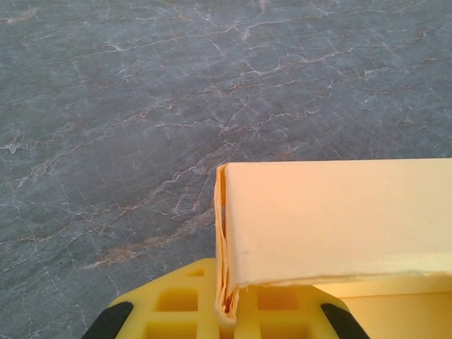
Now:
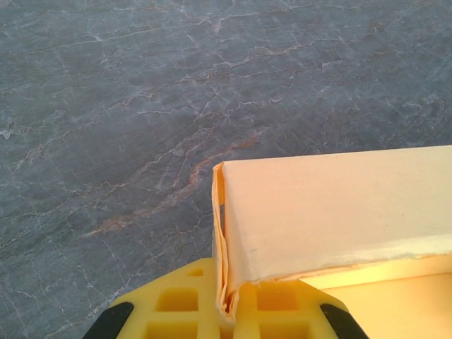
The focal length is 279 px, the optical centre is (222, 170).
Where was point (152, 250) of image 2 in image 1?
hidden
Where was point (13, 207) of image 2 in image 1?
[10, 231]
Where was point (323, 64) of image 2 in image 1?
[366, 72]
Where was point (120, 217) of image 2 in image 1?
[129, 246]
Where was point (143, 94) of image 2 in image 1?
[162, 105]
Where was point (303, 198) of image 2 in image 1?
moved
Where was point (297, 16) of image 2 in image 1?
[333, 22]
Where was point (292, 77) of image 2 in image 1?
[330, 86]
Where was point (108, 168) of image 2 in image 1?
[119, 187]
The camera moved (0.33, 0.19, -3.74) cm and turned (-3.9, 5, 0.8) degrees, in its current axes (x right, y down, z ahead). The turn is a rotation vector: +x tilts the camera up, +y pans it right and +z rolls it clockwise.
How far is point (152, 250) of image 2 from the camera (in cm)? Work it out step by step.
Same point in image 1: hidden, so can't triangulate
Estimated depth: about 21.3 cm
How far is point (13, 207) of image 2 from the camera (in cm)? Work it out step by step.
Same point in image 1: (10, 231)
Lens distortion: small
Without the rotation = (10, 231) rotated by (3.9, -5, -0.8) degrees = (-27, 218)
Shift in x = -27 - 13 = -40 px
Pixels from centre = -27 - 222 = -249 px
Depth = (focal length * move right - pixels from centre * move ahead) / shift = (279 * 0.33 - (-249) * (-3.74)) / (-40) = (92.07 - 931.26) / (-40) = -839.19 / (-40) = 21.0 cm
